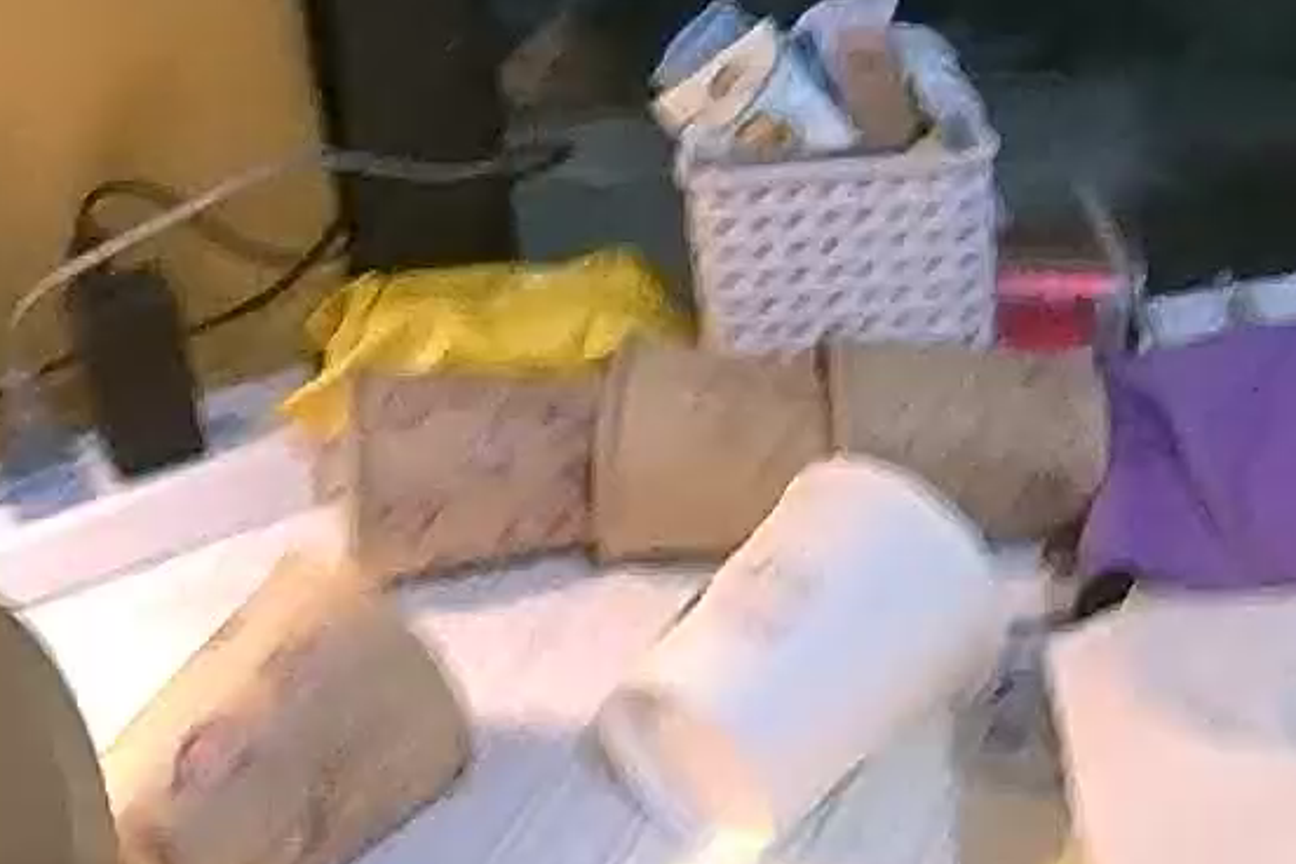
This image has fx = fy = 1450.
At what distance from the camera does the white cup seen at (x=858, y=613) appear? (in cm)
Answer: The depth is 33.1 cm.
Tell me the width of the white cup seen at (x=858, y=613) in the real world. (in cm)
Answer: 5.5 cm
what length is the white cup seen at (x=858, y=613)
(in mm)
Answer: Estimated 101 mm.
